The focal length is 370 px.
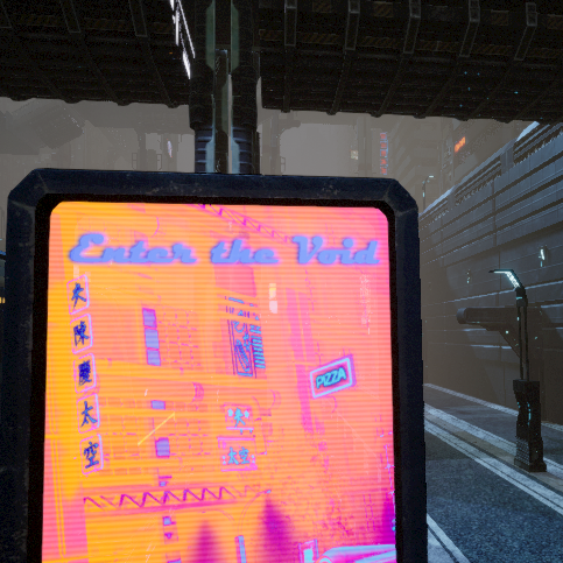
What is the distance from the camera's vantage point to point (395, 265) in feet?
7.48

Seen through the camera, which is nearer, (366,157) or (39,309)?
(39,309)

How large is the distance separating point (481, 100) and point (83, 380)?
12.0 meters

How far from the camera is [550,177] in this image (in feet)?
50.8

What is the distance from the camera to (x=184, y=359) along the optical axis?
52.1 feet

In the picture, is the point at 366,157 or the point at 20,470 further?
the point at 366,157

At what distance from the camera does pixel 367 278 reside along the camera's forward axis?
44.9 meters

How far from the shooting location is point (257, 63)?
1146 centimetres

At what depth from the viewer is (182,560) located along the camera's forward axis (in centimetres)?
624

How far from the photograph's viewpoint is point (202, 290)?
25.9 ft

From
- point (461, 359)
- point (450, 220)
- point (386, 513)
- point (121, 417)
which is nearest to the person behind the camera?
point (386, 513)

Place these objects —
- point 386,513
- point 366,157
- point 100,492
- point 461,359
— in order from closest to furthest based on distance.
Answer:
1. point 386,513
2. point 100,492
3. point 461,359
4. point 366,157

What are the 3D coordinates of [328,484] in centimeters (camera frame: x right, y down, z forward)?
(108, 466, 811)

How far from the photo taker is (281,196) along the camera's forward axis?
2311 mm

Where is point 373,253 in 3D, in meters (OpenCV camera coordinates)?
(9.72, -2.79, 38.79)

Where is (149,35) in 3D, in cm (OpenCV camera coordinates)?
(-279, -523, 874)

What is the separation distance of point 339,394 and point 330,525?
52.8 ft

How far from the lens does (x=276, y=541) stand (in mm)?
6671

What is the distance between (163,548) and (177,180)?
6229 mm

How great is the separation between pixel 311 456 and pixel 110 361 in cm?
679

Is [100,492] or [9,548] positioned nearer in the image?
[9,548]

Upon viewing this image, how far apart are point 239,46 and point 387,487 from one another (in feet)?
30.0

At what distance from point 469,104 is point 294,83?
4863 millimetres
